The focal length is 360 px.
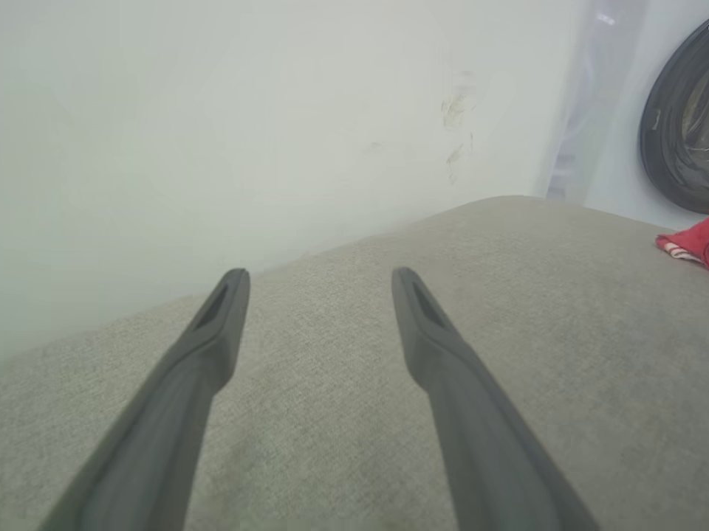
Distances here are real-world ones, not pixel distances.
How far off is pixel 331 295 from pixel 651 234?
14.98 inches

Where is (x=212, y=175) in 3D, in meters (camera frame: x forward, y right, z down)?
(0.409, -0.165, -0.105)

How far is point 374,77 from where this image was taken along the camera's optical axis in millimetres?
496

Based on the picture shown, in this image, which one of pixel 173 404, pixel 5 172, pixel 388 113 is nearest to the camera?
pixel 173 404

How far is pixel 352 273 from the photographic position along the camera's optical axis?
1.011 ft

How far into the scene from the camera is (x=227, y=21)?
0.361 m

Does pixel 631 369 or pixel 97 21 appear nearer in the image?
pixel 631 369

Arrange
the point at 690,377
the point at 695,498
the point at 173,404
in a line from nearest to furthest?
1. the point at 173,404
2. the point at 695,498
3. the point at 690,377

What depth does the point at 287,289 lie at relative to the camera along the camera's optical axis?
0.925 ft

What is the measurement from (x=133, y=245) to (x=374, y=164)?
0.360m

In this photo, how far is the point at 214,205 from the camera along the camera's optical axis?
0.425 metres

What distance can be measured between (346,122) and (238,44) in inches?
7.02

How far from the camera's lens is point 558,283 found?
29.9 centimetres

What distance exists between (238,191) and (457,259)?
0.272 metres

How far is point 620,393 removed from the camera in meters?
0.197

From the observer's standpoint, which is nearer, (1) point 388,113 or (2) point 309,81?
(2) point 309,81

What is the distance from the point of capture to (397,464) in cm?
15.5

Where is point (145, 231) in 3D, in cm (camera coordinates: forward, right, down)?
(38.1, -22.8, -3.8)

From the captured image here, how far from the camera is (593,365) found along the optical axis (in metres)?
0.214

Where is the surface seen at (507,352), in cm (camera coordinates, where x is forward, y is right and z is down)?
(22.0, 8.9, 5.1)

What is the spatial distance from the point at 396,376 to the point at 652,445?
0.119 metres

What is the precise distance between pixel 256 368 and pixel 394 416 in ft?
0.259
